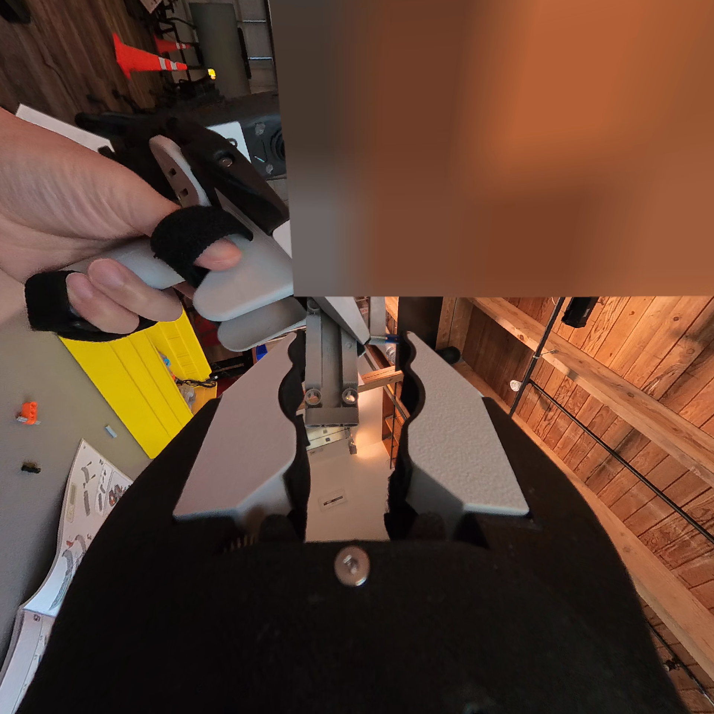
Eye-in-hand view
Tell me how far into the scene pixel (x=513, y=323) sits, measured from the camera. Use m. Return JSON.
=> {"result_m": 2.995}
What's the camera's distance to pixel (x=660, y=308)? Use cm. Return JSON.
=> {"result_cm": 203.2}
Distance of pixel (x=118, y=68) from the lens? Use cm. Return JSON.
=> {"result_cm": 337.5}
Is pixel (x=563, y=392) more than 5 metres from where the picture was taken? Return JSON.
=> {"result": false}
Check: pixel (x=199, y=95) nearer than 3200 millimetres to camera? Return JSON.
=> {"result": false}
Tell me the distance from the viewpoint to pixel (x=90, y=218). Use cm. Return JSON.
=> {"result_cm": 13.4}
